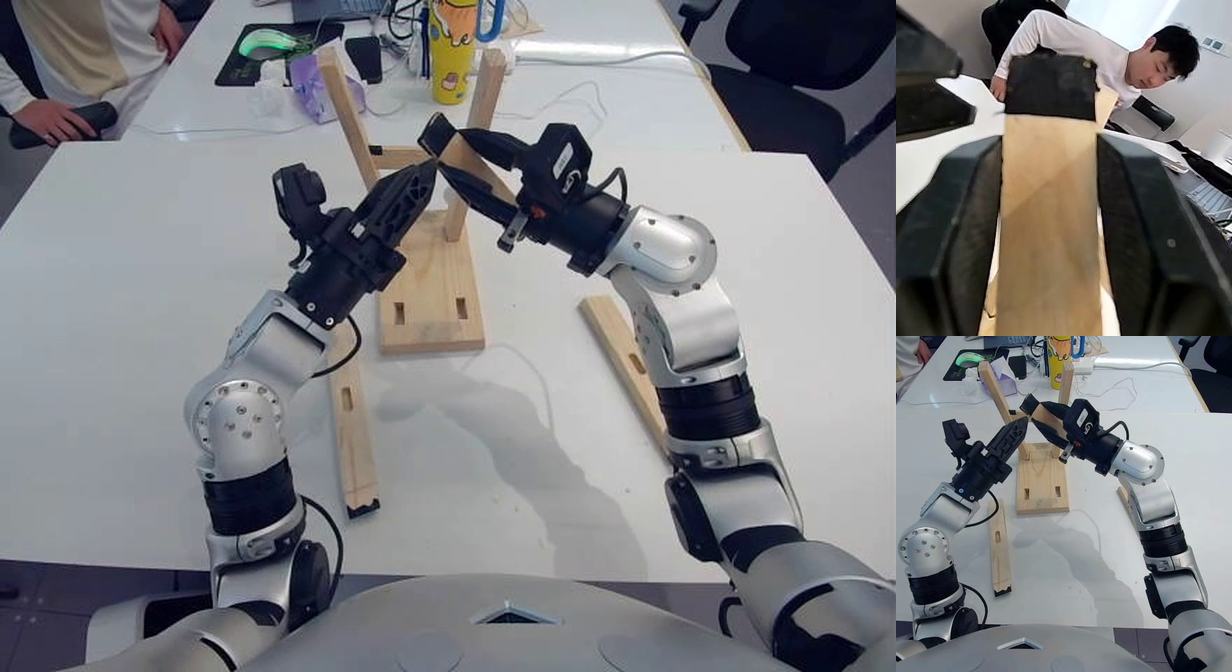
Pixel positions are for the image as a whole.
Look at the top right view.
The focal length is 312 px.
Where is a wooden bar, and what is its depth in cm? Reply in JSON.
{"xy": [1051, 232], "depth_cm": 8.8}
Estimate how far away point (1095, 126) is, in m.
0.10
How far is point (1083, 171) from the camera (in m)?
0.09
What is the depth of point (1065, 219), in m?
0.09
